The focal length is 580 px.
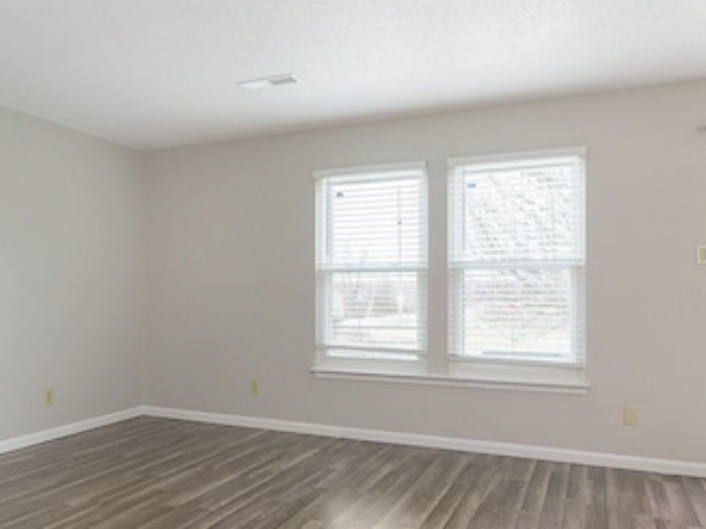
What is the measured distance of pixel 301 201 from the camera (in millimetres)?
5325

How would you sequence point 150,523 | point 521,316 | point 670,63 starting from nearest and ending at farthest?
1. point 150,523
2. point 670,63
3. point 521,316

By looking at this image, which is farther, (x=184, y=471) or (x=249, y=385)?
(x=249, y=385)

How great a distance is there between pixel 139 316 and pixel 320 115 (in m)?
2.80

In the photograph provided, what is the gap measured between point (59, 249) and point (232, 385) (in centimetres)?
201

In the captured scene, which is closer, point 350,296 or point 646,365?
point 646,365

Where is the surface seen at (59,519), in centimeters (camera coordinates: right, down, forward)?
(-165, 143, 314)

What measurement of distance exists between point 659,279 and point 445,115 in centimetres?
202

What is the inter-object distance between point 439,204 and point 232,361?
2445 millimetres

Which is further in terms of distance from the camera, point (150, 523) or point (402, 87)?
point (402, 87)

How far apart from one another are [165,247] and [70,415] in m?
1.85

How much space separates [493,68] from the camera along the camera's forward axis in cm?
392

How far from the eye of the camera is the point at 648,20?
327 cm

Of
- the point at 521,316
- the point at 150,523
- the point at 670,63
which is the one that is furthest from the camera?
the point at 521,316

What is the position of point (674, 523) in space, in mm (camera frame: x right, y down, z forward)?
(1724, 1403, 3314)

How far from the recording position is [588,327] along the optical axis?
444 centimetres

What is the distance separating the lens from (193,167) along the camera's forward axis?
577 centimetres

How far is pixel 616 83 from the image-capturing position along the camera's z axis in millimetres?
4268

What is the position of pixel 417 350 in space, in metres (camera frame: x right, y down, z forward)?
(0.52, 0.72, 4.94)

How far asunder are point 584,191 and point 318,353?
254 centimetres

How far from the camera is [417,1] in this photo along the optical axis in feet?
9.71

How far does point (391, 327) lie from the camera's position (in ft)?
16.6

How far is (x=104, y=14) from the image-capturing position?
2987 millimetres
